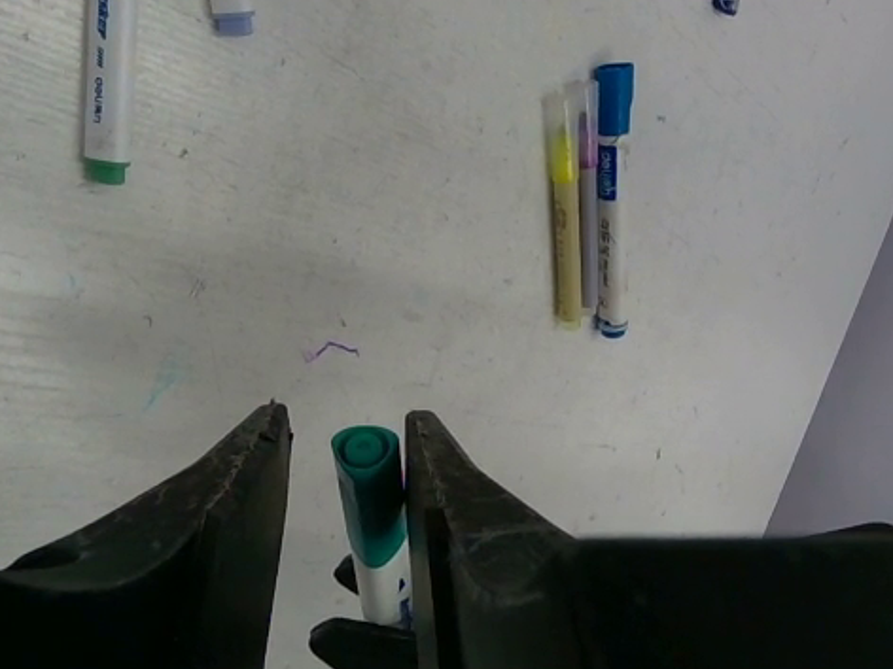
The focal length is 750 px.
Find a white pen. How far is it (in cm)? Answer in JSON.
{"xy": [615, 78], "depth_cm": 33.7}
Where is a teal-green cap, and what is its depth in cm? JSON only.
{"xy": [103, 172], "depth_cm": 21.6}
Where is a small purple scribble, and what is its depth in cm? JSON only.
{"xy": [333, 344], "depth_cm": 29.8}
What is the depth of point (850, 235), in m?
0.608
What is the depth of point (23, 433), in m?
0.231
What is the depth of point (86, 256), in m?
0.225
